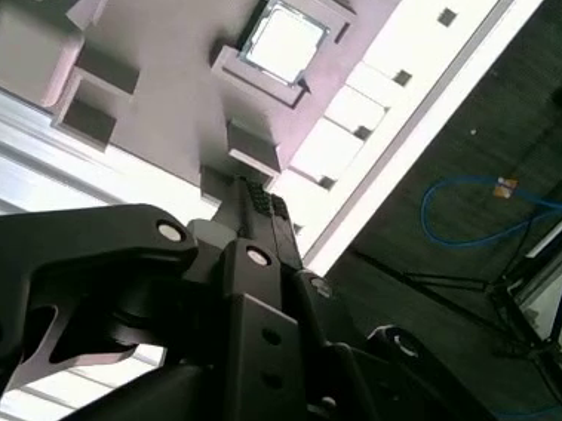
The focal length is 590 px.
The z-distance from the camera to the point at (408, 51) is 362 mm.
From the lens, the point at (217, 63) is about 332 mm away.
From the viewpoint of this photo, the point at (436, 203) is 1423 mm away.
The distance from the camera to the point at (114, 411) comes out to 71 mm.
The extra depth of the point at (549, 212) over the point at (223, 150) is 1086 mm.
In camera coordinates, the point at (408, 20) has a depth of 353 mm.
